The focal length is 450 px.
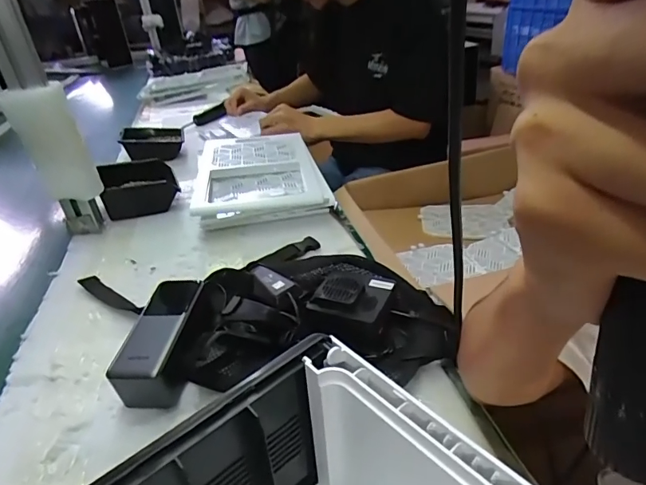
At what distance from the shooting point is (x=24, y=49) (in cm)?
60.0

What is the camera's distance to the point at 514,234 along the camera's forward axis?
2.686ft

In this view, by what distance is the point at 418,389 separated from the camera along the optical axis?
0.416 m

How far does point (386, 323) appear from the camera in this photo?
486 millimetres

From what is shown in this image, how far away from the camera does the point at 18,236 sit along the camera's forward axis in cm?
86.6

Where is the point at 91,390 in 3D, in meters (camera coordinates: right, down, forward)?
(-0.230, 0.147, 0.447)

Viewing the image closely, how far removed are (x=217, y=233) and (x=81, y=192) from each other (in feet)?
0.713

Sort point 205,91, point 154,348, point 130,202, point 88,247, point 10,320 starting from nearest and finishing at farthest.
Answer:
point 154,348 → point 10,320 → point 88,247 → point 130,202 → point 205,91

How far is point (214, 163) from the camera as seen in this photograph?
859mm

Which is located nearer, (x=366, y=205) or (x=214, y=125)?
(x=366, y=205)

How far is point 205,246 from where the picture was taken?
68.9 cm

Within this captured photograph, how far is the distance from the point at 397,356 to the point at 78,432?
0.977 ft

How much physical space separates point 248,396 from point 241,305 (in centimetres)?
22.9

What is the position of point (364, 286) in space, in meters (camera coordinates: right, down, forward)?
(0.044, 0.047, 0.482)

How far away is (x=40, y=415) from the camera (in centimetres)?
41.9

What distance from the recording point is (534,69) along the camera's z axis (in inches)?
4.48

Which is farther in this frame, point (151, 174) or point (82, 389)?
point (151, 174)

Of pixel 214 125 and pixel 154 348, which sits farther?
pixel 214 125

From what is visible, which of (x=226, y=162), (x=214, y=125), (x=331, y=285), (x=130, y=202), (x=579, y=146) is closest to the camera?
(x=579, y=146)

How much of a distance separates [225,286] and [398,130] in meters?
0.777

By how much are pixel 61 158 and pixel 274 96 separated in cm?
105.0

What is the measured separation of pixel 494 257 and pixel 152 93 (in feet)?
5.097

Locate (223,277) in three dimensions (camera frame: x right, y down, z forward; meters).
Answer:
(-0.123, 0.044, 0.558)
